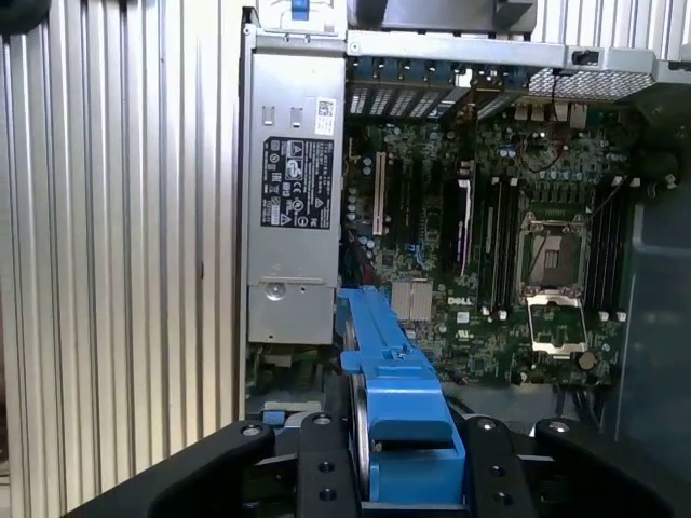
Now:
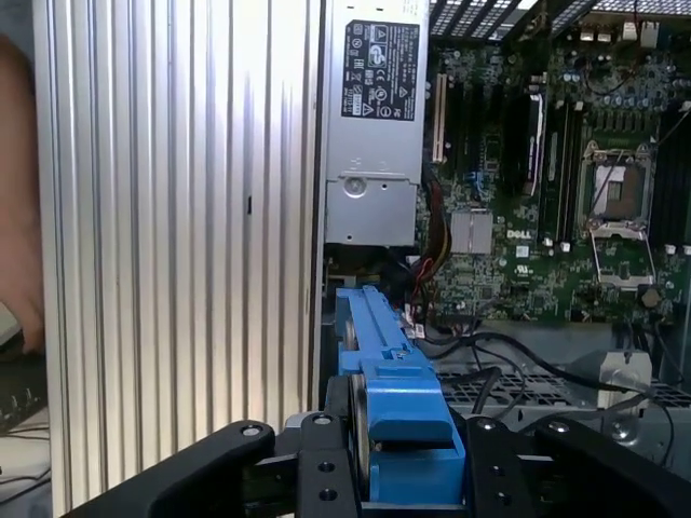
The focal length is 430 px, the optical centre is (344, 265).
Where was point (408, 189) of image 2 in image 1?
[326, 292]
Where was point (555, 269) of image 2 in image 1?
[495, 333]
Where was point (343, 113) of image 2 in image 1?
[263, 223]
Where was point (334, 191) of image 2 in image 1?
[255, 295]
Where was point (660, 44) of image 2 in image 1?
[590, 123]
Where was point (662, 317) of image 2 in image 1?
[598, 379]
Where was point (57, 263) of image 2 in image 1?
[18, 326]
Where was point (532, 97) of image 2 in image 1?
[460, 183]
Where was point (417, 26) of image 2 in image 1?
[331, 141]
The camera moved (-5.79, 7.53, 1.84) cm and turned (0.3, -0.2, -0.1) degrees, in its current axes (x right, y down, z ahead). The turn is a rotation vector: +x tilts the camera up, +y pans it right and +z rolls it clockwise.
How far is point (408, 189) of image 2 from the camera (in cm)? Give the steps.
Match in image 1: (326, 292)
Lens distortion: small
With the camera's turn undone = (326, 292) rotated by (-0.3, 0.2, 0.1) degrees = (327, 294)
Shift in y = 294 - 189 = 105 px
Pixels from centre = 294 - 265 = 29 px
Depth = (focal length * move down - pixels from centre * move ahead) / shift = (430 * 7.53 - 29 * 1.84) / 105 = (3237.9 - 53.36) / 105 = 3184.54 / 105 = 30.3 cm
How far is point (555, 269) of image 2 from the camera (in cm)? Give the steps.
Match in image 1: (495, 333)
Lens distortion: small
With the camera's turn undone = (495, 333) rotated by (-0.3, 0.2, 0.1) degrees = (497, 336)
Shift in y = 336 - 269 = 67 px
Pixels from centre = 336 - 265 = 71 px
Depth = (focal length * move down - pixels from centre * move ahead) / shift = (430 * 7.53 - 71 * 1.84) / 67 = (3237.9 - 130.64) / 67 = 3107.26 / 67 = 46.4 cm
